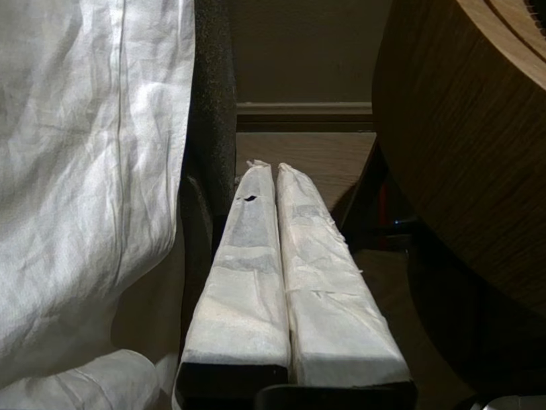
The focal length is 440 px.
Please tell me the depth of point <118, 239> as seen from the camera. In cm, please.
19.0
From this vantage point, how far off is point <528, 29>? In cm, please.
21.6
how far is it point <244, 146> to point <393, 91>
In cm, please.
55.7
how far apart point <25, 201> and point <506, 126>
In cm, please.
22.2
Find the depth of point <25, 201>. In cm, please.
16.1
